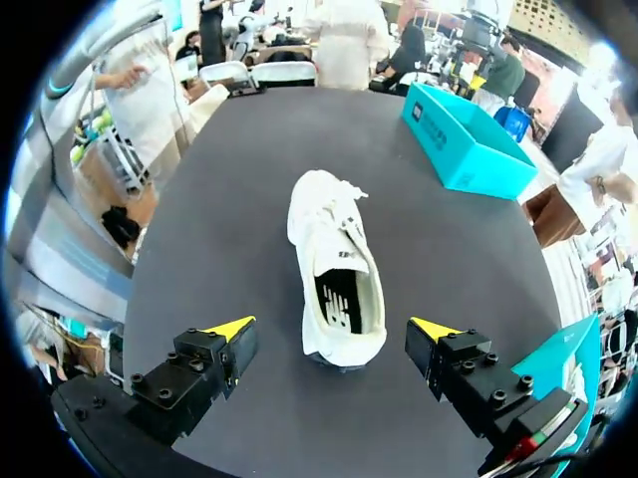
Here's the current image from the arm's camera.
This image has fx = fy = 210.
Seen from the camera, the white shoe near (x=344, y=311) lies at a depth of 9.3 inches.
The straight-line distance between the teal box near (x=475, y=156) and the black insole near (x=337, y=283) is 14.6 inches.
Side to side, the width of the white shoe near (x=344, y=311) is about 2.9 inches.
